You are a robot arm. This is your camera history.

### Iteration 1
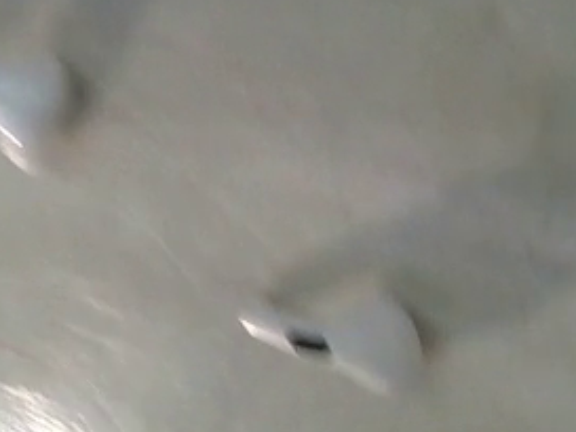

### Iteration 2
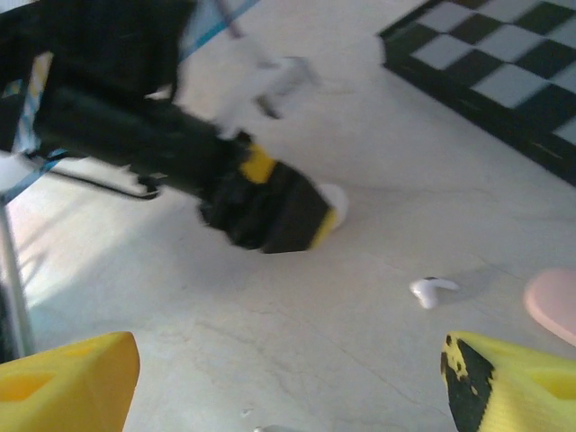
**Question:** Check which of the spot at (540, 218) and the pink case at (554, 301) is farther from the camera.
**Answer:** the spot at (540, 218)

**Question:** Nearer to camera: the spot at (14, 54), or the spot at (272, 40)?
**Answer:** the spot at (14, 54)

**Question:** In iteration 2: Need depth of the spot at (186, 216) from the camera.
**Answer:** roughly 41.1 centimetres

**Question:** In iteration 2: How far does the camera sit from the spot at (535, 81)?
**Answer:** roughly 29.4 centimetres


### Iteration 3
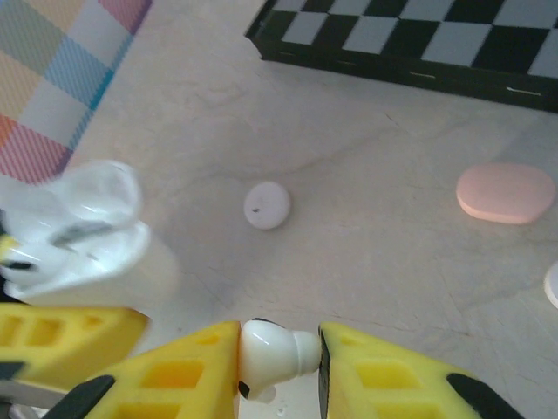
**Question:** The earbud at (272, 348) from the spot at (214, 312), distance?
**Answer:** roughly 28.5 centimetres


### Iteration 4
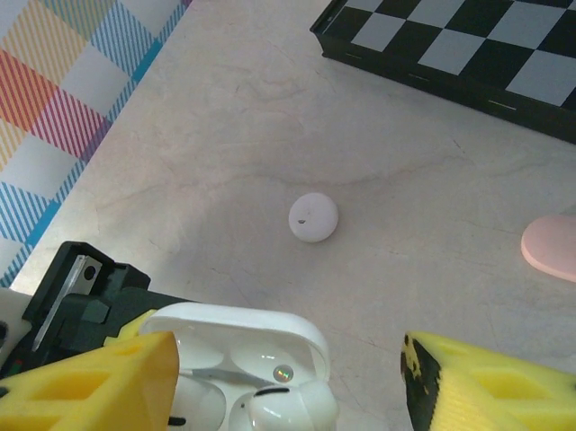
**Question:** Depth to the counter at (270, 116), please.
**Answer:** roughly 43.3 centimetres

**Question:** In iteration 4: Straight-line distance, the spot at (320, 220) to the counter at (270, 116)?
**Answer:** roughly 16.7 centimetres

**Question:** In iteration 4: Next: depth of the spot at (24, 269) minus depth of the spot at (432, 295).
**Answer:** roughly 27.1 centimetres

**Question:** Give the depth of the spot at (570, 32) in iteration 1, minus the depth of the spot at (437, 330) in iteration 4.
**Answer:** -16.7 centimetres

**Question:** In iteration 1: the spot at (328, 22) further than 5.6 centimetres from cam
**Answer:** yes

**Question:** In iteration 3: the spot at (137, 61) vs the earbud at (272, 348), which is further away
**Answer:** the spot at (137, 61)

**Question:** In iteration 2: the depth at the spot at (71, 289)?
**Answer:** roughly 41.5 centimetres

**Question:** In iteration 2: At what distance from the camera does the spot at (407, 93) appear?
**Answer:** roughly 39.2 centimetres

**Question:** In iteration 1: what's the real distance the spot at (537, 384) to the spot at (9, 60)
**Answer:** roughly 11.0 centimetres

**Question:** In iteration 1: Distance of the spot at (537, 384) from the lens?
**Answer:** roughly 13.0 centimetres

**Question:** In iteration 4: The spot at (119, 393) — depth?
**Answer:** roughly 6.3 centimetres

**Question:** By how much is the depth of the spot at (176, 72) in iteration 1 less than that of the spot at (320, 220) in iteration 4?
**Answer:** 19.8 centimetres

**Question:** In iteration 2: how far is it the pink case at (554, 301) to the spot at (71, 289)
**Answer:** roughly 46.6 centimetres

